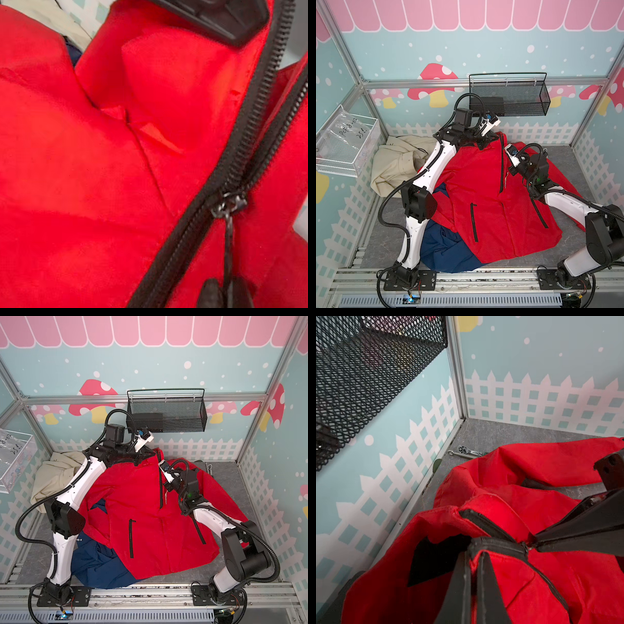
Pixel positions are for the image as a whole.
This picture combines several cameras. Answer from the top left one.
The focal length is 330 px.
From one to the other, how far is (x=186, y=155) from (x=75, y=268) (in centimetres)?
5.7

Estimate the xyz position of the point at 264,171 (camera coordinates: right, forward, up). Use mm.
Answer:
(34, 96, -5)

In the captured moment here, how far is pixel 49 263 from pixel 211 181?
0.074 meters

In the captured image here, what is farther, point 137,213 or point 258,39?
point 137,213

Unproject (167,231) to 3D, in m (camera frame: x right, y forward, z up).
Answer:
(0.006, 0.123, -0.026)

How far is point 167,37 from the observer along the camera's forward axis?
0.364 ft

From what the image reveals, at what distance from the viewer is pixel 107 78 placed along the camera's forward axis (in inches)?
5.38

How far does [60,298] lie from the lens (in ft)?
0.439

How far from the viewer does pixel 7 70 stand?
0.160 meters

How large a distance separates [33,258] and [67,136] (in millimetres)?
44

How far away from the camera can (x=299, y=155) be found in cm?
9.3

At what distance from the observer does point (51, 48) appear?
161 mm

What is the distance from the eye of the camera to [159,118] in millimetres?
123

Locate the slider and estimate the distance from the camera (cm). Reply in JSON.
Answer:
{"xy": [227, 207], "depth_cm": 9.5}

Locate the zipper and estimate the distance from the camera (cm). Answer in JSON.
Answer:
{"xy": [263, 99], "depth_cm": 9.4}

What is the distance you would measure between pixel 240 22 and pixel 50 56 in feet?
0.312

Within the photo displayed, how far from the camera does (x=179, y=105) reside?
11.2cm

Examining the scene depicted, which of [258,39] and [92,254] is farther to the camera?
[92,254]
